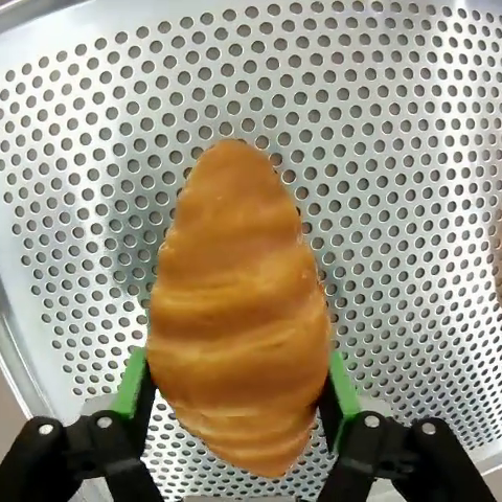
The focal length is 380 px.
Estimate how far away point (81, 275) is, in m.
0.15
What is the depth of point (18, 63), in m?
0.12
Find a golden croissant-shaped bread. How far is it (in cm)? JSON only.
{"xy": [237, 347], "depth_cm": 11.2}
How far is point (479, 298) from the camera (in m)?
0.16
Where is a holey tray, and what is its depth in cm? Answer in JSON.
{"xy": [409, 119], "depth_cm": 13.2}
